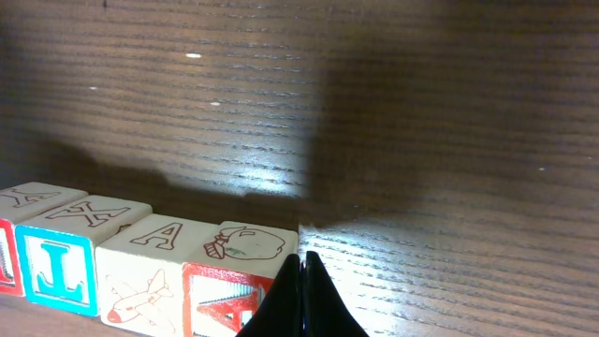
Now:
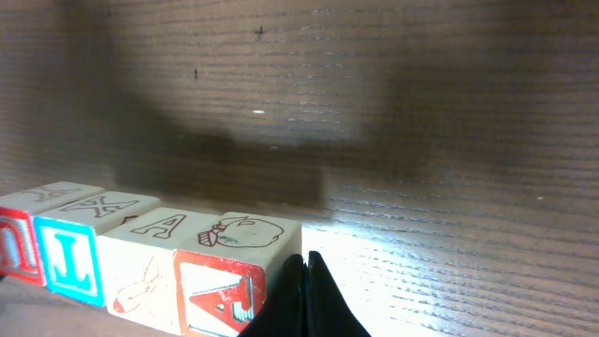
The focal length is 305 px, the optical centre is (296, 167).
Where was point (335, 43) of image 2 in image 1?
out of view
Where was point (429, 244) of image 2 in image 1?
[407, 225]
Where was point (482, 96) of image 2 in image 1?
[485, 38]
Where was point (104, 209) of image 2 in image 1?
moved
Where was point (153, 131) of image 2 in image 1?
[53, 81]
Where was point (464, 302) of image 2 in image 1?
[443, 289]
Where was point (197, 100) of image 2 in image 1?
[110, 38]
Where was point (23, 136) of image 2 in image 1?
out of view
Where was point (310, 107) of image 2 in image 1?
[261, 49]
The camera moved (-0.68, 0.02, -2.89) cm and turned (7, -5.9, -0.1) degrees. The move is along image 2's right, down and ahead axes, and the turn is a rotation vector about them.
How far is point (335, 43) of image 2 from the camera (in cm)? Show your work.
In image 1: out of view, so can't triangulate
Depth ~ 12.6 cm
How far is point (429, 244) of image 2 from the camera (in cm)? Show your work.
In image 1: (407, 225)
Lens distortion: small
Corrected for the turn = (407, 225) rotated by (-7, 5.9, 0.1) degrees = (448, 269)
Shift in y = 269 - 244 = 25 px
Pixels from centre = 269 - 167 = 102 px
Depth = (focal length * move down - pixels from centre * move ahead) / shift = (305 * 0.02 - 102 * (-2.89)) / 25 = (6.1 - (-294.78)) / 25 = 300.88 / 25 = 12.0 cm
